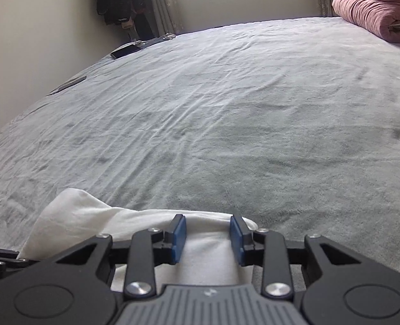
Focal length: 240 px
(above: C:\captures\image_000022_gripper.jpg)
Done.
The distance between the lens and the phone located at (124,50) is 1364 millimeters.
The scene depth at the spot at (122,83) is 624 millimeters.
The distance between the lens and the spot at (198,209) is 190 millimeters.
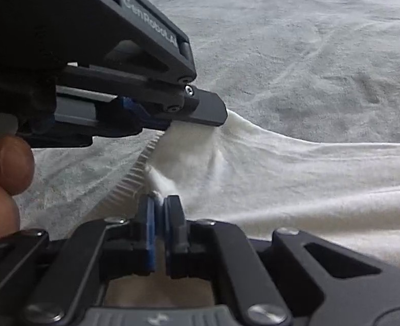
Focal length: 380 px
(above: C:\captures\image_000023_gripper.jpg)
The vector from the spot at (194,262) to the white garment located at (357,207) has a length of 108 millimeters.
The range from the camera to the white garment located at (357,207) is 171 millimeters.
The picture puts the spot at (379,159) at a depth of 192 millimeters.
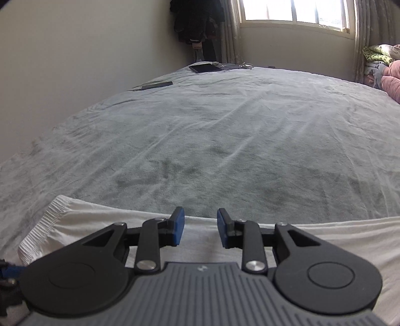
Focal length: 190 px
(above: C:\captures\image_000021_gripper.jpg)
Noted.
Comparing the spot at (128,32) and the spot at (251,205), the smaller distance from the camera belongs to the spot at (251,205).
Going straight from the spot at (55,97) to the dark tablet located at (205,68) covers 1108 millimeters.
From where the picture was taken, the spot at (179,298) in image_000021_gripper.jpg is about 43 millimeters away.
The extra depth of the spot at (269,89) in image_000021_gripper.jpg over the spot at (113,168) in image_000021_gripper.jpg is 302 millimeters.
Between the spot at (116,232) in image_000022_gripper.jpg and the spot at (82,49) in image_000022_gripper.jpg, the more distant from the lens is the spot at (82,49) in image_000022_gripper.jpg.
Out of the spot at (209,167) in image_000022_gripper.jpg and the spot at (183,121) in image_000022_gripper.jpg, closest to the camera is the spot at (209,167) in image_000022_gripper.jpg.
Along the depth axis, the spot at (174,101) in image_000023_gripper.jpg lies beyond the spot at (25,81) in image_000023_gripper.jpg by 53 millimeters.
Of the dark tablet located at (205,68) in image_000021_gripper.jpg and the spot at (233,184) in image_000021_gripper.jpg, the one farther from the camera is the dark tablet located at (205,68) in image_000021_gripper.jpg.
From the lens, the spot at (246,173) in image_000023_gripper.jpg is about 199 millimeters away.
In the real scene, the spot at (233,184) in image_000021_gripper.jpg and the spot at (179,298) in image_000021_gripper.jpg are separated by 192 millimeters, point to point.
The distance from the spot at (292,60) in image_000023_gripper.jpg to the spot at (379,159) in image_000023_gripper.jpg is 176 millimeters.
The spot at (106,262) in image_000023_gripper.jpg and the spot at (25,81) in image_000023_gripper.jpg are 63 millimeters apart.
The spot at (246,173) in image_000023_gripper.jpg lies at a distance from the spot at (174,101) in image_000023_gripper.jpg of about 60 millimeters.
